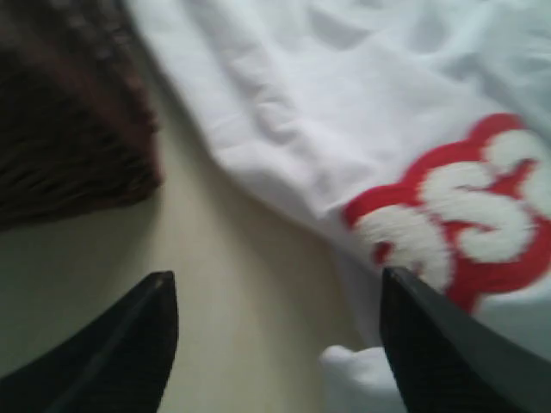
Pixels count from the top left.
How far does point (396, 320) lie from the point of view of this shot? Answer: 10.7 cm
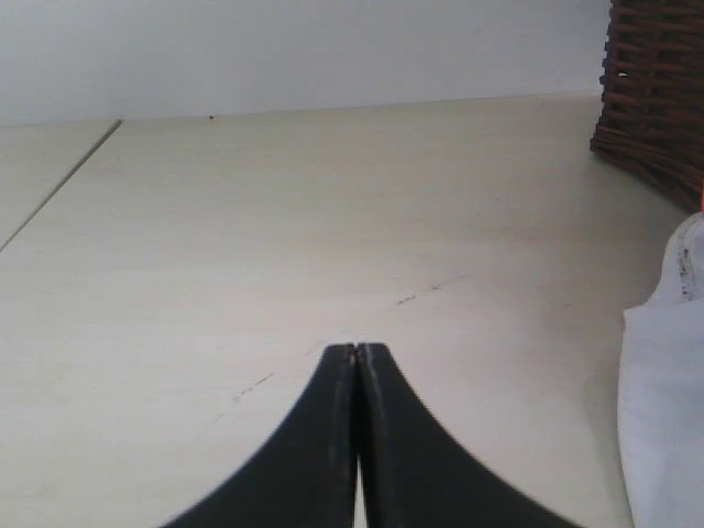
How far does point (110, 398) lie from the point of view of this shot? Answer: 32.2 cm
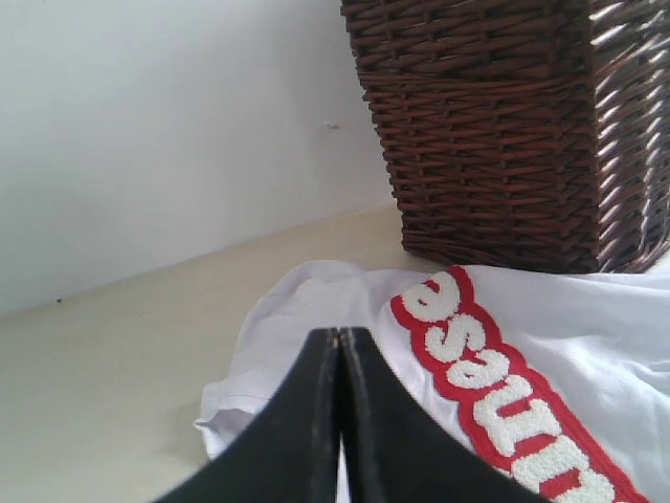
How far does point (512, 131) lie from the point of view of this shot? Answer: 38.4 cm
